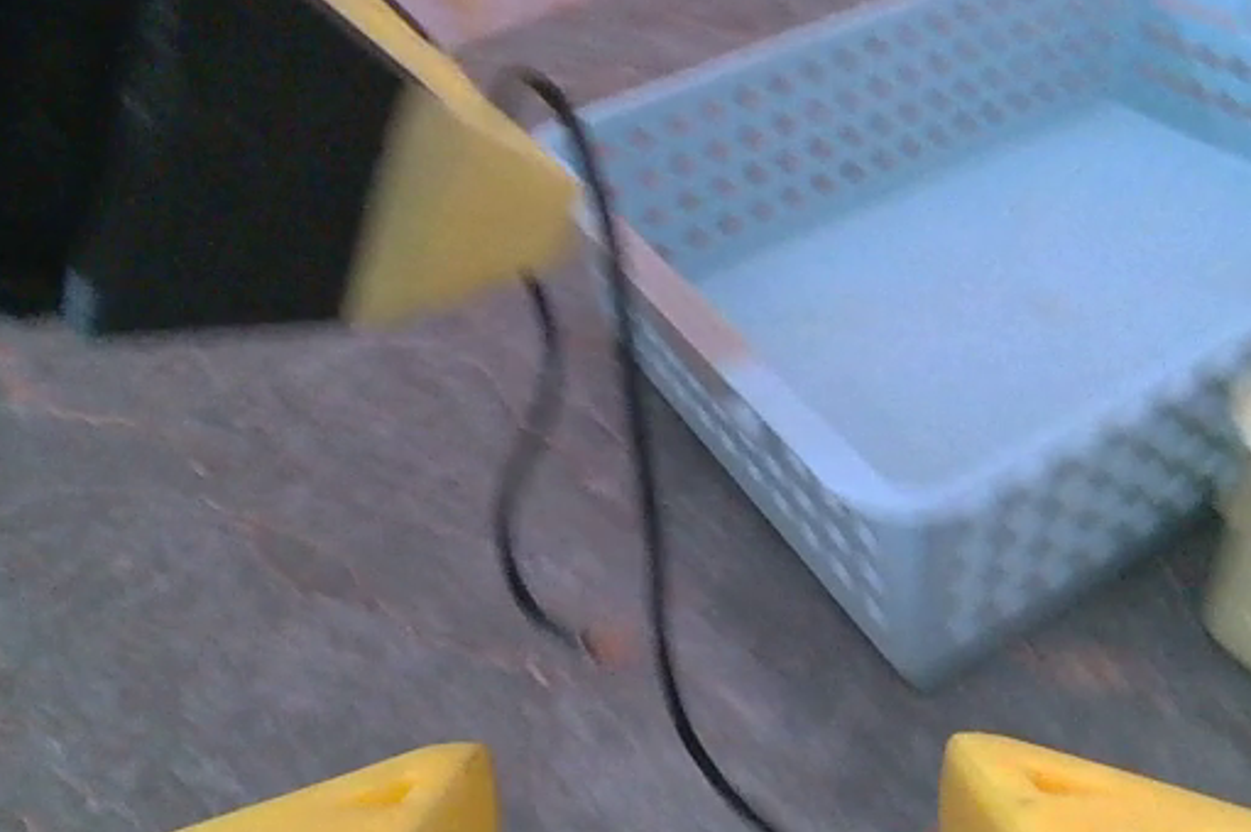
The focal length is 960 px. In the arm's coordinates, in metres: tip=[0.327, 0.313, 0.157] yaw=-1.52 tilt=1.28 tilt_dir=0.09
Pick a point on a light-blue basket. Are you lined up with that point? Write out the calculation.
Light-blue basket: at (978, 233)
Going straight down, the gripper lands: below the image
Gap right in the image ≈ 0.091 m
Gap up in the image ≈ 0.291 m
Image right, in the arm's axes = (cos(yaw), sin(yaw)) = (cos(-1.52), sin(-1.52)) = (0.051, -0.999)
Image up, in the arm's axes = (-sin(yaw), cos(yaw)) = (0.999, 0.051)
Move = gap right × image right + gap up × image up = 0.091 × (0.051, -0.999) + 0.291 × (0.999, 0.051) = (0.295, -0.076) m
Target = tip + move = (0.327, 0.313) + (0.295, -0.076) = (0.622, 0.237) m
Distance to move = √(0.295² + (-0.076)²) = 0.305 m
Lined up (within 0.02 m)? 0.305 ≥ 0.02, so no
